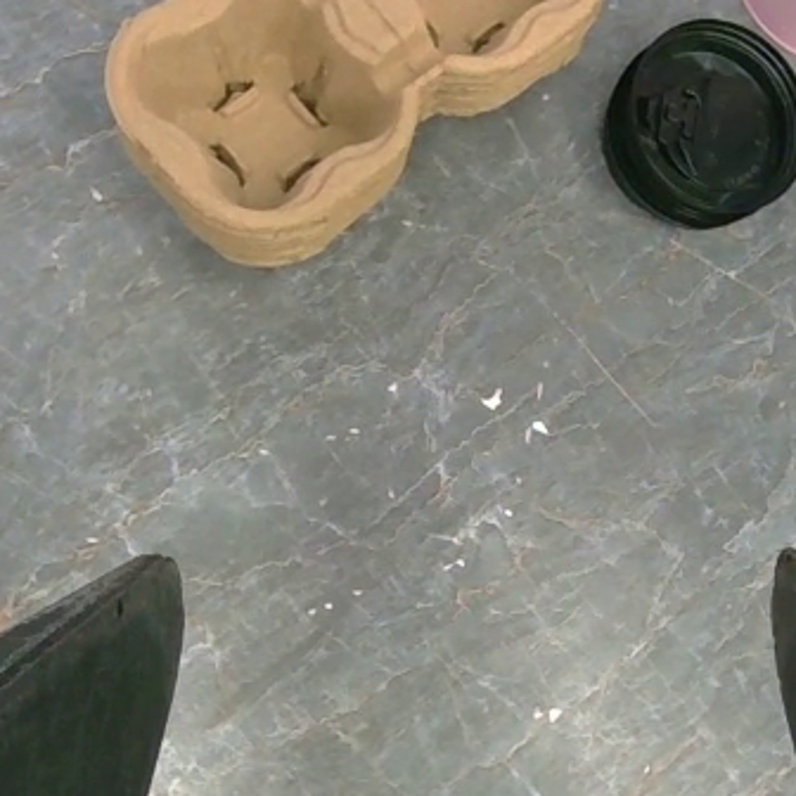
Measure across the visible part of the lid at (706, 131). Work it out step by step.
True size ≈ 9.2 cm
Endpoints: (659, 37), (748, 215)
Apparent size = √((748 − 659)² + (215 − 37)²) = 199 px
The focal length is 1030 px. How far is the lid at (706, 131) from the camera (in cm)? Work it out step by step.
Depth = focal length × true size / apparent size = 1030 × 9.2 / 199 = 47.6 cm
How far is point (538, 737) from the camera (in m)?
0.452
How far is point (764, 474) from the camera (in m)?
0.493
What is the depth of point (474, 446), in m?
0.468
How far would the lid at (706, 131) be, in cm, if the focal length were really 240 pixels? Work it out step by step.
Depth = focal length × true size / apparent size = 240 × 9.2 / 199 = 11.1 cm
